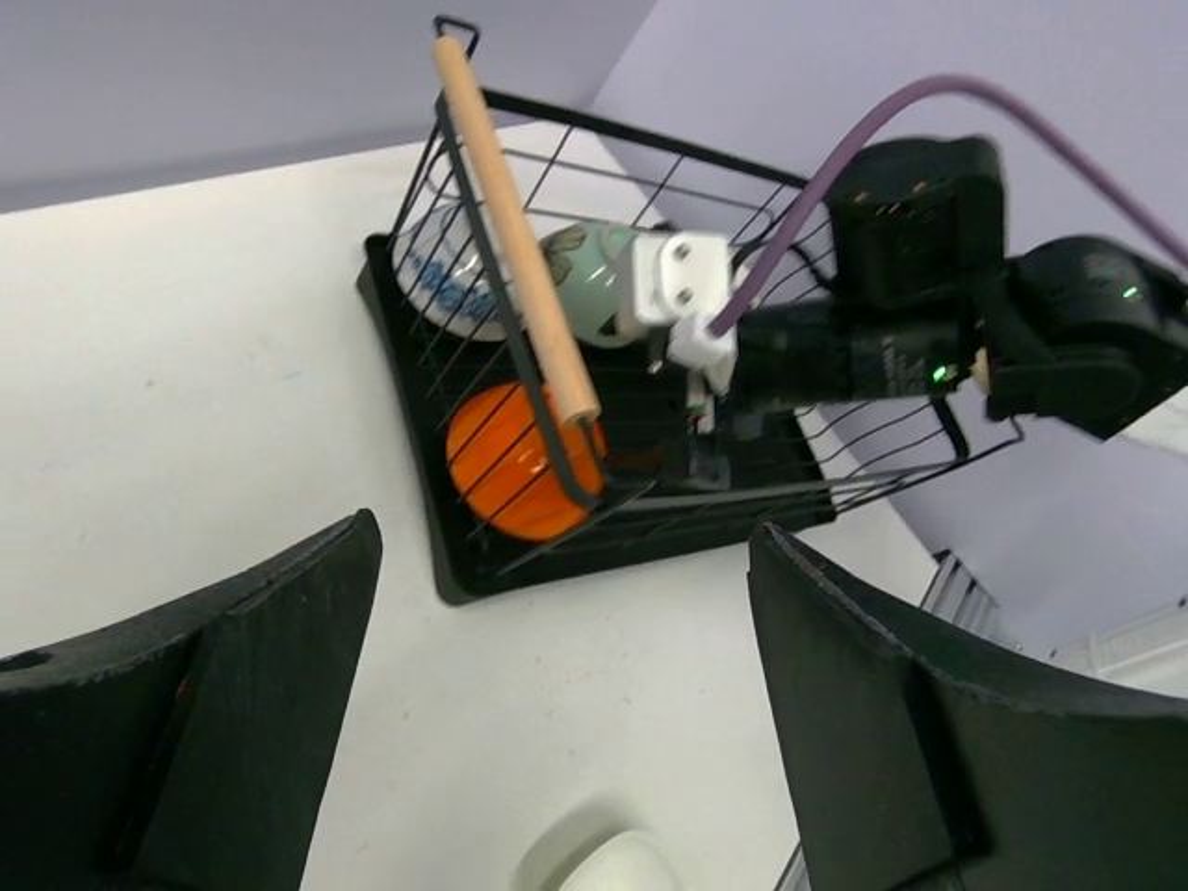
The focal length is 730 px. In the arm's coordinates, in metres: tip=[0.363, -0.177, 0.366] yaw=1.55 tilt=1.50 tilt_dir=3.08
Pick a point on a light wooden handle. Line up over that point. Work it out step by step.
Light wooden handle: at (576, 400)
Going straight down, the gripper lands at: (263, 790)
Offset right in the picture ≈ 0.062 m
Offset up in the picture ≈ 0.138 m
Picture right, in the arm's axes = (cos(yaw), sin(yaw)) = (cos(1.55), sin(1.55)) = (0.021, 1.000)
Picture up, in the arm's axes = (-sin(yaw), cos(yaw)) = (-1.000, 0.021)
Move = offset right * picture right + offset up * picture up = 0.062 * (0.021, 1.000) + 0.138 * (-1.000, 0.021) = (-0.137, 0.065) m
Target = tip + move = (0.363, -0.177) + (-0.137, 0.065) = (0.226, -0.112) m
Distance to move = sqrt((-0.137)^2 + 0.065^2) = 0.152 m
Lined up already (within 0.02 m)? 0.152 >= 0.02, so no
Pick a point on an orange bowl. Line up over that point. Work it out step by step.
Orange bowl: at (496, 453)
Going straight down, the gripper lands at: (263, 790)
Offset right in the picture ≈ 0.078 m
Offset up in the picture ≈ 0.195 m
Picture right, in the arm's axes = (cos(yaw), sin(yaw)) = (cos(1.55), sin(1.55)) = (0.021, 1.000)
Picture up, in the arm's axes = (-sin(yaw), cos(yaw)) = (-1.000, 0.021)
Move = offset right * picture right + offset up * picture up = 0.078 * (0.021, 1.000) + 0.195 * (-1.000, 0.021) = (-0.193, 0.082) m
Target = tip + move = (0.363, -0.177) + (-0.193, 0.082) = (0.170, -0.095) m
Distance to move = sqrt((-0.193)^2 + 0.082^2) = 0.210 m
Lined up already (within 0.02 m)? 0.210 >= 0.02, so no
